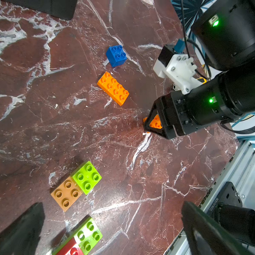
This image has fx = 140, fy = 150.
The breadth of the blue square brick at x=116, y=55 is about 1.5 in.
Of the blue square brick at x=116, y=55 and the tan brick at x=66, y=194, the camera is closer to the tan brick.
